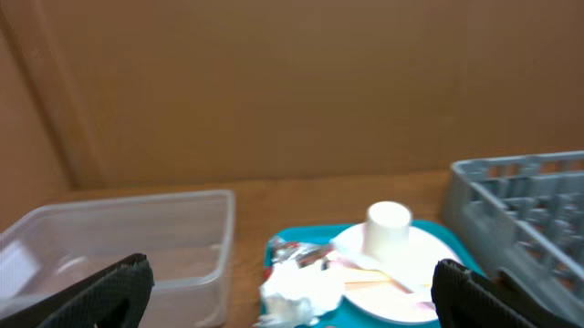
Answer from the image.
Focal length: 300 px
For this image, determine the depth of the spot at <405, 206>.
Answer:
58.6cm
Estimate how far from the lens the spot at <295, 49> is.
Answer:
56.5cm
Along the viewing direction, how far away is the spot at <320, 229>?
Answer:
51.1cm
